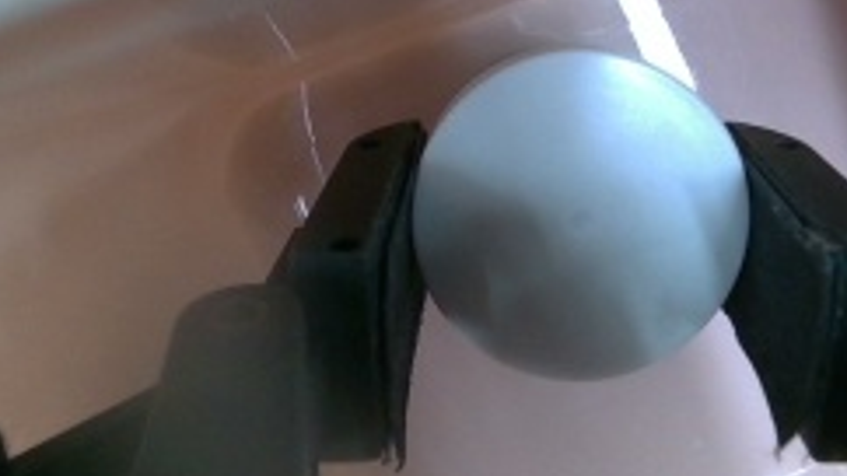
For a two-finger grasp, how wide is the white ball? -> Somewhere near 4cm.
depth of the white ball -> The camera is 8cm from the white ball.
